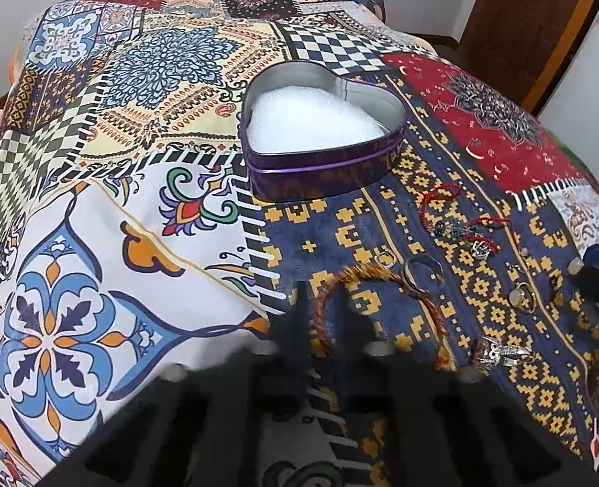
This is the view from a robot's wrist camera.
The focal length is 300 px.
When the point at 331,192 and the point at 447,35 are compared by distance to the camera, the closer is the point at 331,192.
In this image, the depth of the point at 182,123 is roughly 172mm.
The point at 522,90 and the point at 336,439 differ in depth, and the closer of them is the point at 336,439.
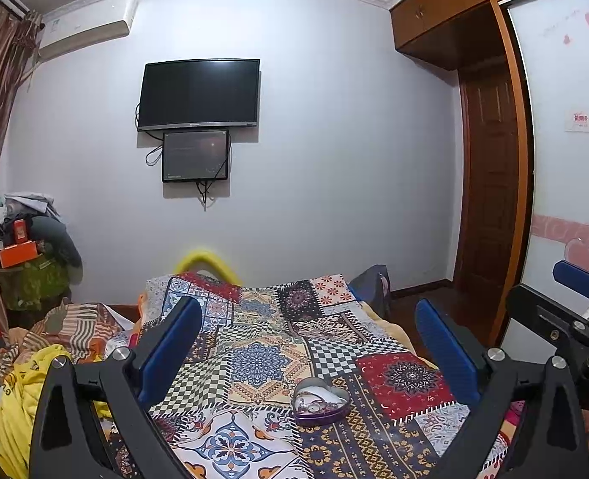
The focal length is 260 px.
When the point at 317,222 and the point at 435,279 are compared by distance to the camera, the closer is the point at 317,222.
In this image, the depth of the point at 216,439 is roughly 280mm.
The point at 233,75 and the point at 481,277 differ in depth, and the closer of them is the point at 233,75.
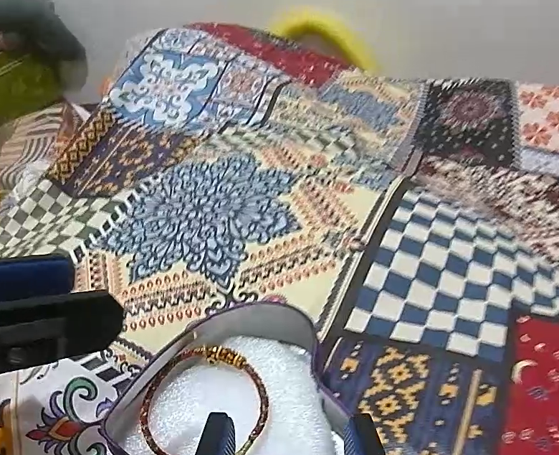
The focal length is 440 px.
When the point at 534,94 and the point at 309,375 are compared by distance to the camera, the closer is the point at 309,375.
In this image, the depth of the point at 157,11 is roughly 1375mm.
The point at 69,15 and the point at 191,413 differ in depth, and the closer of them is the point at 191,413.
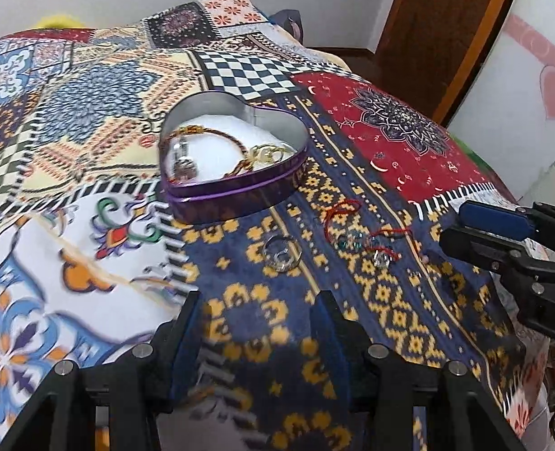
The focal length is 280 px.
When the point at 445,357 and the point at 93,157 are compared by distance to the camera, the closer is the point at 445,357.
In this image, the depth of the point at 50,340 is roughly 84mm.
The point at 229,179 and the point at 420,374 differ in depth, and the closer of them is the point at 420,374.
